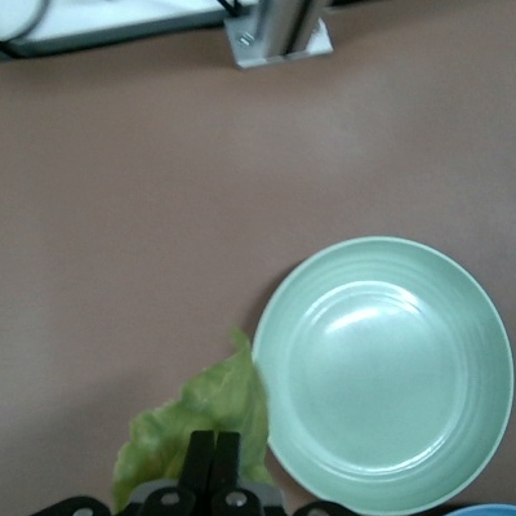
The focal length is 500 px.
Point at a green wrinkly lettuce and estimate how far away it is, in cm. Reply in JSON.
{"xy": [221, 400], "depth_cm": 16.7}
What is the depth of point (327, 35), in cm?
40.7
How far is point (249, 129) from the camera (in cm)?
39.4
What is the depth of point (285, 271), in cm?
38.2
